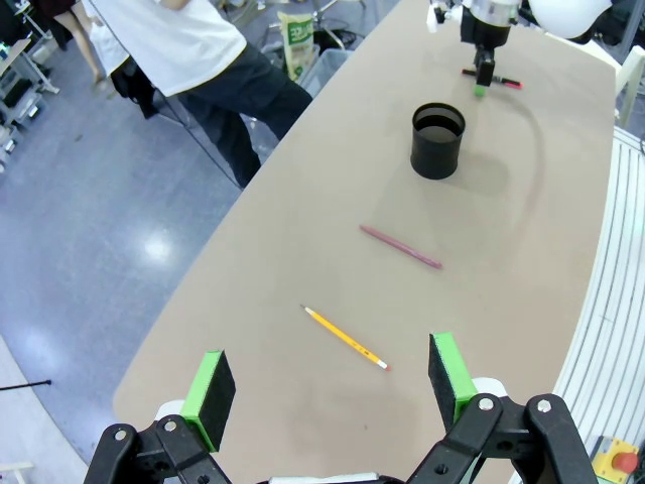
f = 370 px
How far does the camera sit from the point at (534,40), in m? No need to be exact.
Depth: 0.69 meters.

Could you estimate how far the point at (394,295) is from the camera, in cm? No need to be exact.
53 centimeters or so.

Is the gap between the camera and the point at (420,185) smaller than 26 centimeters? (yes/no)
No

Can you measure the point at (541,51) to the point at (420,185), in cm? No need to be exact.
51 centimeters or so.

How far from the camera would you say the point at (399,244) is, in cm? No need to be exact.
Depth: 55 centimeters.

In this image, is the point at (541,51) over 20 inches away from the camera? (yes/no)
Yes

